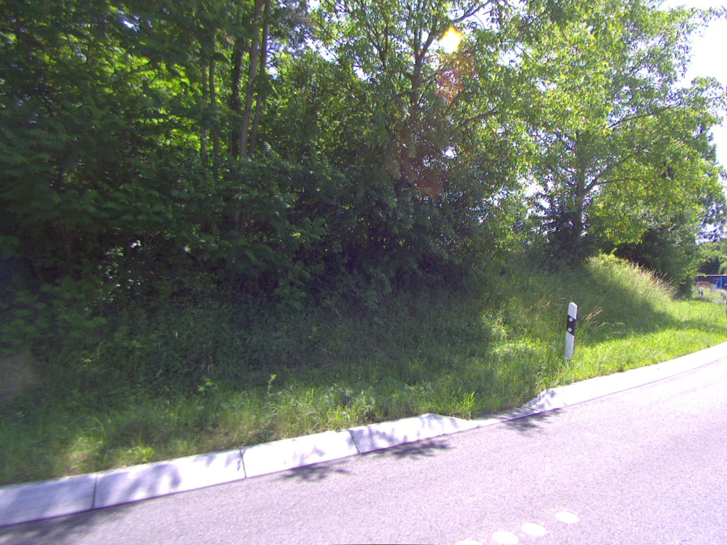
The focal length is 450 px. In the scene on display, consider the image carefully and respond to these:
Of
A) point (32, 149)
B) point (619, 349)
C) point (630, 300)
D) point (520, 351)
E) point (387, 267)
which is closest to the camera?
point (32, 149)

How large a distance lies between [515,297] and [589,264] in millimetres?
8880

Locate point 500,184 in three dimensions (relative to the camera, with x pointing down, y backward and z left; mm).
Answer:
(-1906, -9986, -3111)

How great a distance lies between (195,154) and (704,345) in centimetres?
1082

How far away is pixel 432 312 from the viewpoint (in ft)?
31.7

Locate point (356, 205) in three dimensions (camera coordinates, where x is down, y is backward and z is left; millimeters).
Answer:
(-1212, -8450, 113)

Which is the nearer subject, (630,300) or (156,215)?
(156,215)

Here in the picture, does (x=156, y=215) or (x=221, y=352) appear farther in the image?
(x=221, y=352)

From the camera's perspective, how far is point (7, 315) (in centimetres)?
646

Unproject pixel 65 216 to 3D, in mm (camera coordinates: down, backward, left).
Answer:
(-688, -5957, 3816)

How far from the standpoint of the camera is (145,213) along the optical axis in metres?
6.41

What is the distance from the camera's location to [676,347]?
854 centimetres

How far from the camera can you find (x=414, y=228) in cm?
934

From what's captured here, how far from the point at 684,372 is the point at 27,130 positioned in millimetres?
10310

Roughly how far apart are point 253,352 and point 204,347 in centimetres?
79

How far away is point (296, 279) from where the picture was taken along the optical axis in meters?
8.14

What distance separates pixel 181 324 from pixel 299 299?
7.80 ft

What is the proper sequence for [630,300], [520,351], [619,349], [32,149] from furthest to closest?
[630,300] → [520,351] → [619,349] → [32,149]

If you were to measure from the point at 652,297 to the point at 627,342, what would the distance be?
42.5ft

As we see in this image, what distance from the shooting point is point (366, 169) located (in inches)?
335

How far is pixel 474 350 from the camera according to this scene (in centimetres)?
856

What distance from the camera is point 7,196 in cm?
572

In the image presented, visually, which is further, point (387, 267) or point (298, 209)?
point (387, 267)
